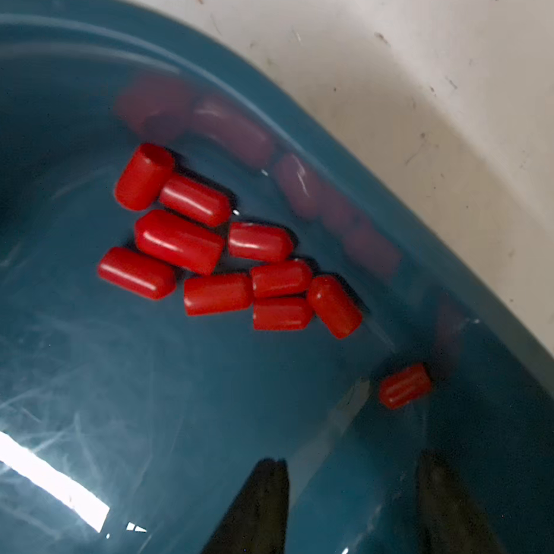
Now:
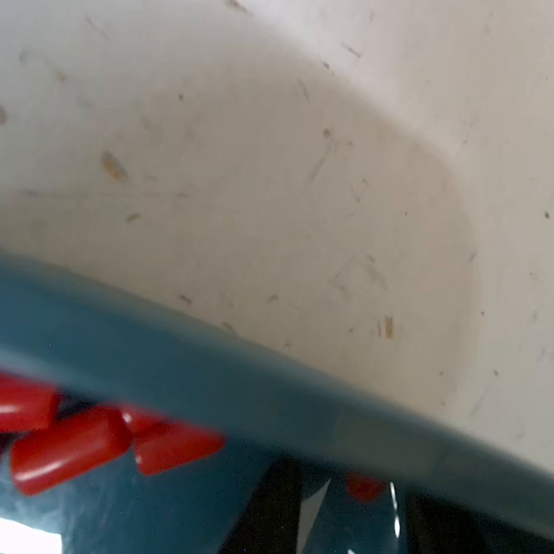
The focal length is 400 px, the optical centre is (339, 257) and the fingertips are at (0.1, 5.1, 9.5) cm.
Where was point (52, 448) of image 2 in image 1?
[206, 288]
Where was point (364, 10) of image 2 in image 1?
[465, 57]
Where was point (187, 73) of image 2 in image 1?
[342, 76]
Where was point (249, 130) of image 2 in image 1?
[372, 121]
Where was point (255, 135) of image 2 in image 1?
[375, 125]
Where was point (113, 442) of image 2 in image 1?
[243, 297]
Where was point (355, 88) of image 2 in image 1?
[448, 109]
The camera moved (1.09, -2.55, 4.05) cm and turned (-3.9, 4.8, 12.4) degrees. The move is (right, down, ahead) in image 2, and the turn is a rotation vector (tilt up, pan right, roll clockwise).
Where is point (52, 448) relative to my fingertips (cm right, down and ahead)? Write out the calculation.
Same point in image 1: (206, 288)
Lens distortion: small
With the camera's turn undone = (206, 288) rotated by (3.9, -4.8, -12.4) degrees = (176, 294)
Shift in y = 294 - 448 = -154 px
Pixels from centre = 294 - 257 = 37 px
Depth = (focal length * move down - pixels from centre * move ahead) / shift = (400 * (-2.55) - 37 * 4.05) / (-154) = (-1020 - 149.85) / (-154) = -1169.85 / (-154) = 7.6 cm
Right of the camera: about -5.5 cm
Down from the camera: about 3.4 cm
From the fingertips = (right, down, depth) - fingertips = (-5.5, 3.4, 7.6) - (0.1, 5.1, 9.5) = (-5.6, -1.7, -1.9) cm
Between the fingers? no
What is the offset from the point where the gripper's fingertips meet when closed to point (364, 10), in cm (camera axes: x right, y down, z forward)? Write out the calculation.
Same point in image 1: (465, 57)
Lens distortion: small, but non-square pixels can throw off triangulation
Depth by eye: about 10.7 cm
Right of the camera: about 0.7 cm
Down from the camera: about -6.2 cm
From the fingertips = (right, down, depth) - fingertips = (0.7, -6.2, 10.7) - (0.1, 5.1, 9.5) = (0.6, -11.3, 1.2) cm
Between the fingers? no
